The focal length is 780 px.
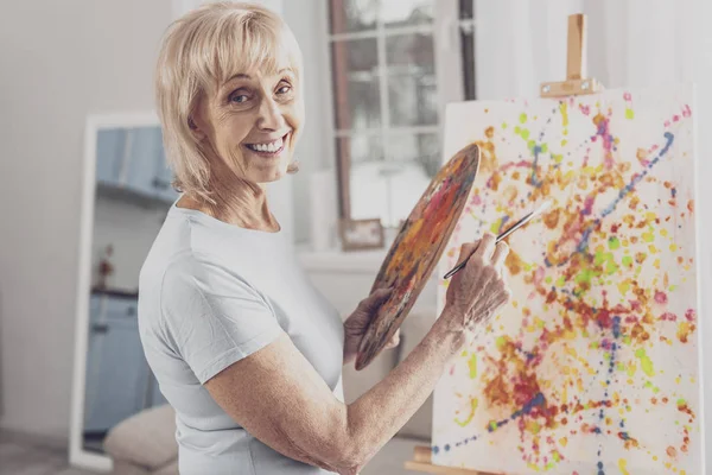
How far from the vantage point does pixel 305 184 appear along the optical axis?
11.7ft

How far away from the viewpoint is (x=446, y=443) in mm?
1652

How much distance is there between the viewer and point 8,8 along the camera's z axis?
12.0 feet

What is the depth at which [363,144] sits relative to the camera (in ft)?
11.5

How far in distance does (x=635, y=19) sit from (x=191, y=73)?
60.3 inches

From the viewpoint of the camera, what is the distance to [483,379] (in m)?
1.65

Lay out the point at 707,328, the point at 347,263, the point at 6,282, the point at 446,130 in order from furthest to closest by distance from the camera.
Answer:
the point at 6,282 → the point at 347,263 → the point at 707,328 → the point at 446,130

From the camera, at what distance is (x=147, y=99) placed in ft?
11.0

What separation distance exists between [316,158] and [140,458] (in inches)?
61.7

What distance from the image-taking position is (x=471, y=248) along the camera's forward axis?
1272 mm

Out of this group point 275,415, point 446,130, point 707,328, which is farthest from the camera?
point 707,328

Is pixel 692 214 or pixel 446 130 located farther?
pixel 446 130

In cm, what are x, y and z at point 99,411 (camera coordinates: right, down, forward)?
(-110, 75, 336)

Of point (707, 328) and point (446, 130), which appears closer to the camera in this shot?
point (446, 130)

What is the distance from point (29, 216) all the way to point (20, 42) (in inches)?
31.9

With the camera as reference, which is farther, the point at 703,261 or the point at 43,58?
the point at 43,58

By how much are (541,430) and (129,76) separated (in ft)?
8.25

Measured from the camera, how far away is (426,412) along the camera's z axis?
2652 millimetres

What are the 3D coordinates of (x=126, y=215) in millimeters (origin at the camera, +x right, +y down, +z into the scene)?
(-981, -94, 3340)

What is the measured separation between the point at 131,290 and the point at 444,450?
2.04 m

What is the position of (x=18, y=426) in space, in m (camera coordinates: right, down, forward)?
(-1.67, 0.93, 3.86)

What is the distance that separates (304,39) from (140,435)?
5.94ft

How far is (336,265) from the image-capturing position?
317 centimetres
